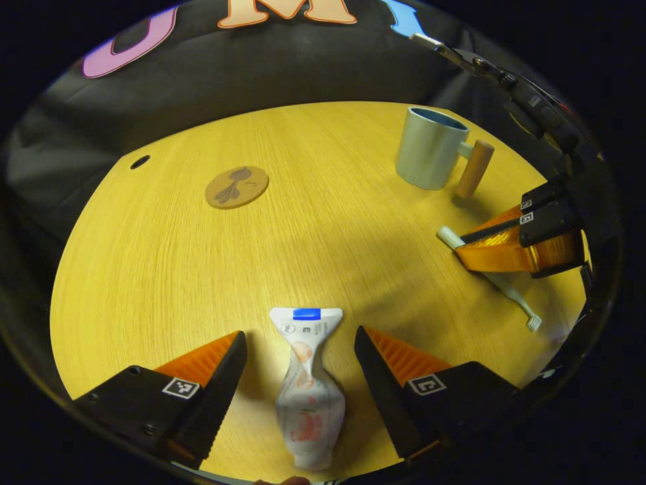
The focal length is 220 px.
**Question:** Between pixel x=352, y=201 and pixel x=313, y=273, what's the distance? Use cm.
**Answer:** about 9.9 centimeters

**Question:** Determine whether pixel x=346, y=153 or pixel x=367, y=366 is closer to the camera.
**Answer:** pixel x=367, y=366

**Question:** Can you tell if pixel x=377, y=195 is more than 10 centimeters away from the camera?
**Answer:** yes

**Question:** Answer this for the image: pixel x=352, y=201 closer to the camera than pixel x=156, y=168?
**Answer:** yes

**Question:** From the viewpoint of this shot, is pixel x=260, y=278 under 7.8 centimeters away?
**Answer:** no

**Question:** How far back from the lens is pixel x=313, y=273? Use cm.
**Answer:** about 17.0 centimeters

